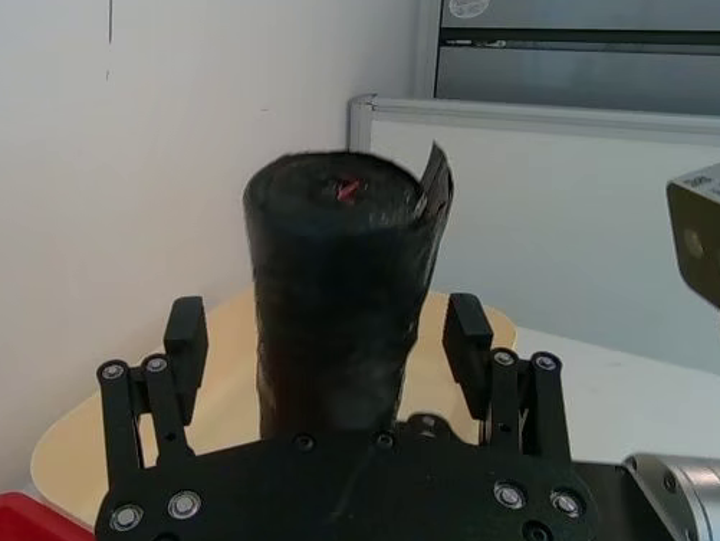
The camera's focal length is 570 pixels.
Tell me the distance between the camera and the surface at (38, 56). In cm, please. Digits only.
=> 33.6
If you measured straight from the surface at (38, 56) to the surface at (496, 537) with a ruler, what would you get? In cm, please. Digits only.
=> 37.2
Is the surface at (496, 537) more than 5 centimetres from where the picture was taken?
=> Yes.
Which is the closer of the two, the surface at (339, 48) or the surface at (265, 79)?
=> surface at (265, 79)
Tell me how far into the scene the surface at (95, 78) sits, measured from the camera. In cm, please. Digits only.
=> 38.0
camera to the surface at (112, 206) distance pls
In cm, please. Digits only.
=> 42.8
